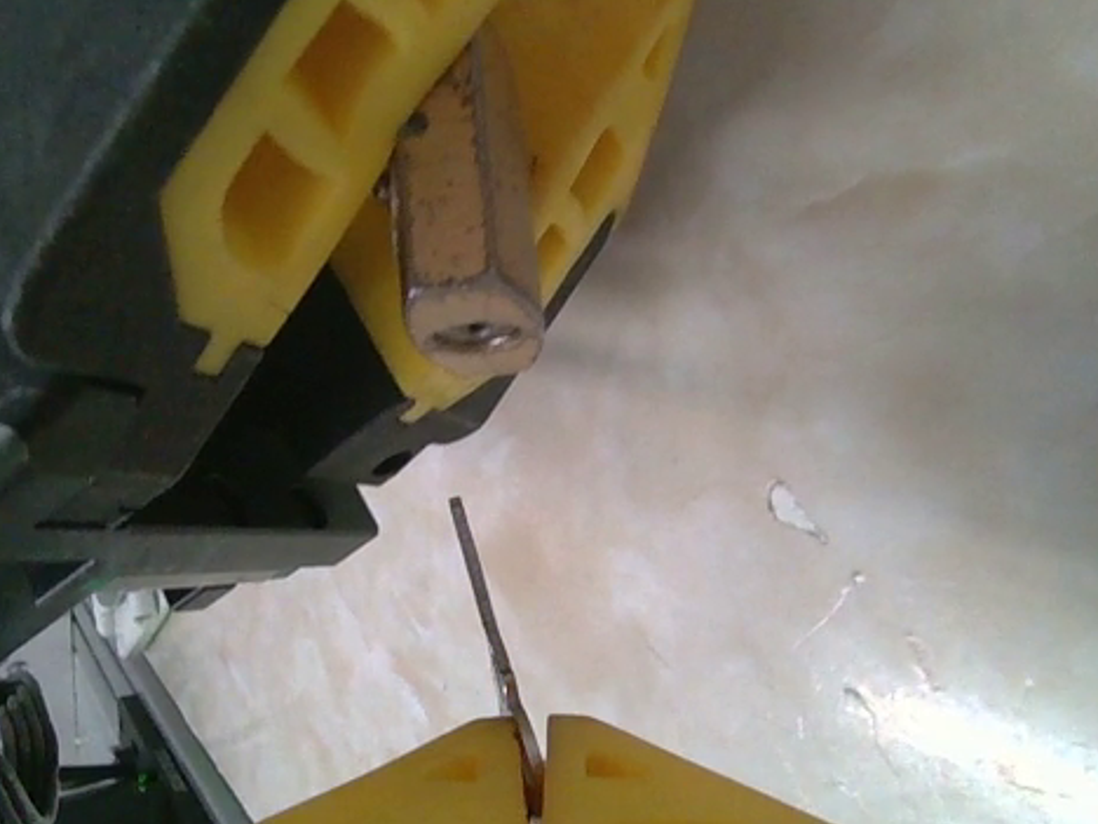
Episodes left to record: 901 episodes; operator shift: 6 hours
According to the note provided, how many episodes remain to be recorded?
There are 901 episodes left to record.
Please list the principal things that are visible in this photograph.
The photograph shows yellow gripper fingers, a dark gripper body, a brass-coloured block with an opening at its end, a thin metal piece, and a pale mottled surface.
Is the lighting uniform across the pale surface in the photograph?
No, the lighting is uneven, with a bright glare at the lower right and darker shading toward the upper right.
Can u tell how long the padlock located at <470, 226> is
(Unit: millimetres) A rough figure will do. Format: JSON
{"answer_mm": 31}
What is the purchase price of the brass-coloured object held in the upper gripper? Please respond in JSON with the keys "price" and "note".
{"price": null, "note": "The price cannot be determined from the photograph."}
